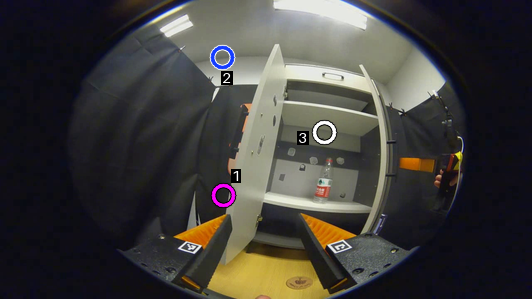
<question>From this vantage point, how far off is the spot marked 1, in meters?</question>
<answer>1.007 m</answer>
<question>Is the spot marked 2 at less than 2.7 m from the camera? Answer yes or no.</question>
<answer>yes</answer>
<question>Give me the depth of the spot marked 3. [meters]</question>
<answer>0.710 m</answer>
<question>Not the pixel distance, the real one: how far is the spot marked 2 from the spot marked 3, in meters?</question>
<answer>1.936 m</answer>
